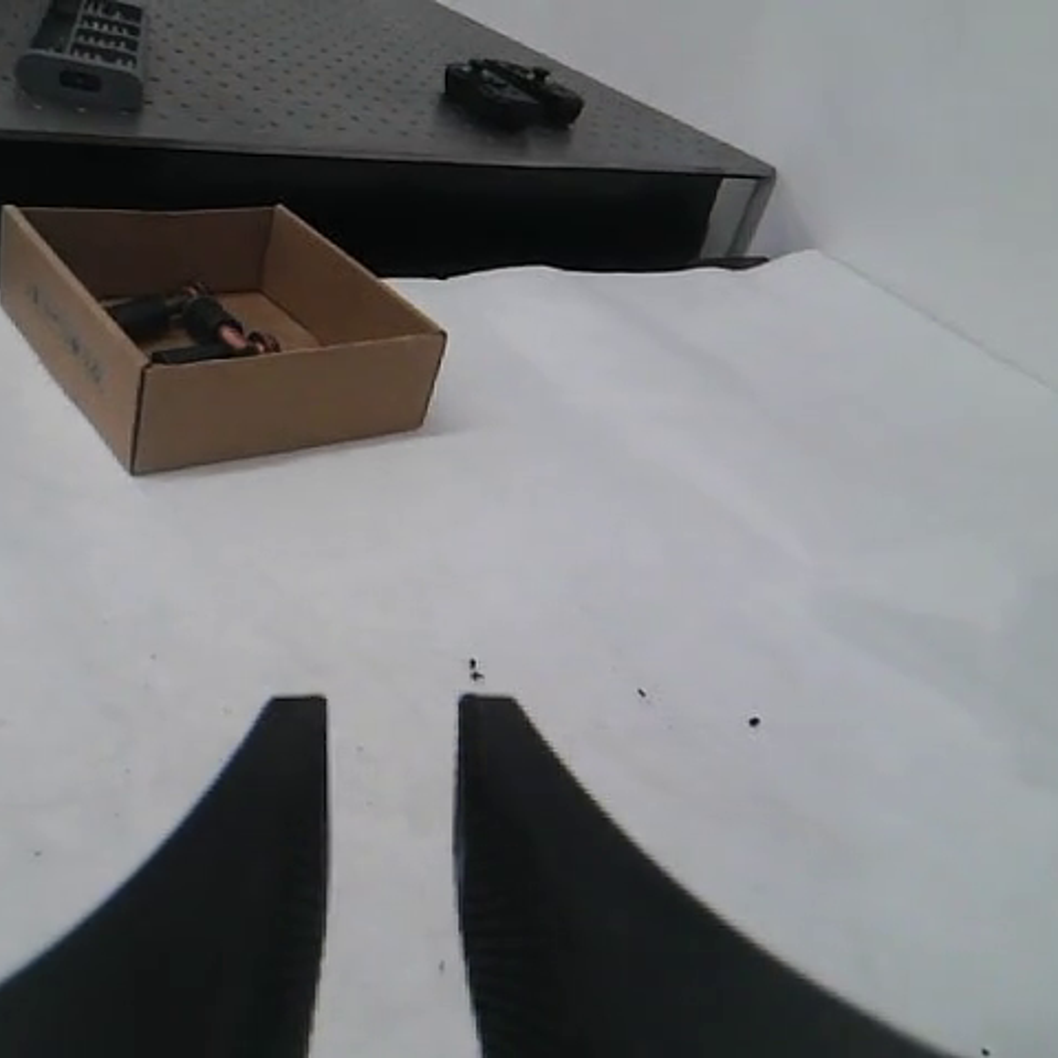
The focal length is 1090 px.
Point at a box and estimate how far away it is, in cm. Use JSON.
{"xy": [274, 402], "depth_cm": 43.4}
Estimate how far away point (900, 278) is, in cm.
82.4
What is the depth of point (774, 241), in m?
0.909
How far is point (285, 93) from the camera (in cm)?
74.1
